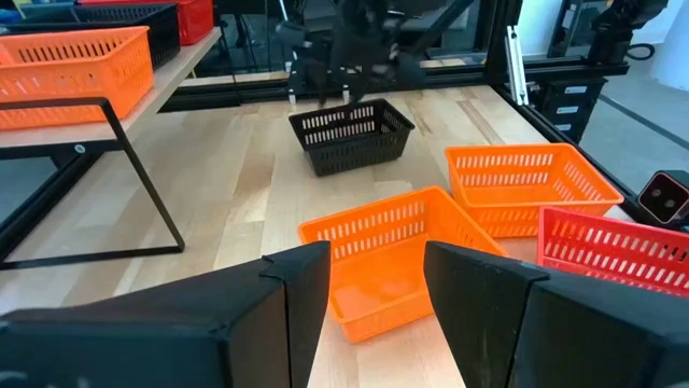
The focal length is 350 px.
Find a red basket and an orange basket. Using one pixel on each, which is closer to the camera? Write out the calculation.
Red basket: pixel (622, 252), depth ≈ 32.2 cm
Orange basket: pixel (379, 233), depth ≈ 37.4 cm
Comparison: 32.2 < 37.4
Closer: red basket
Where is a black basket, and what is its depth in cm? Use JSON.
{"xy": [336, 129], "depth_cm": 54.2}
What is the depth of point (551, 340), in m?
0.054
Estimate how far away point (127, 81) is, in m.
0.329
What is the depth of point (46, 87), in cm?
29.7
